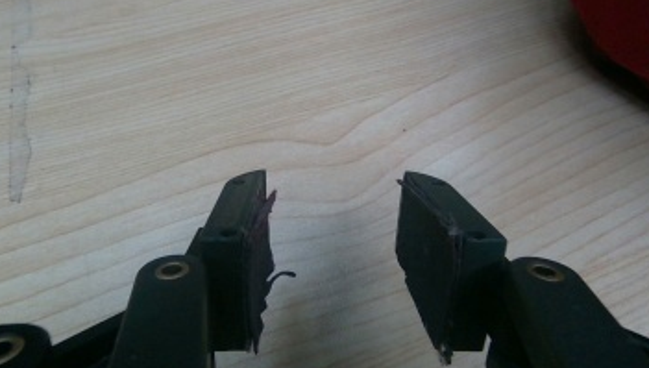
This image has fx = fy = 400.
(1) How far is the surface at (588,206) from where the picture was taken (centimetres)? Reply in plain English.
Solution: About 13.9 cm from the camera.
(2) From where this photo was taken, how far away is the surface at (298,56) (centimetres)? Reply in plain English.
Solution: Depth: 17.7 cm.
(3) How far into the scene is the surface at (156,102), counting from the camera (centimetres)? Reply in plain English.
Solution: About 16.6 cm.
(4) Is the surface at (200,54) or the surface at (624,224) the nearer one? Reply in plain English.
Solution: The surface at (624,224) is closest.
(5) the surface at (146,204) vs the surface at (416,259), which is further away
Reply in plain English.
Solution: The surface at (146,204) is further.
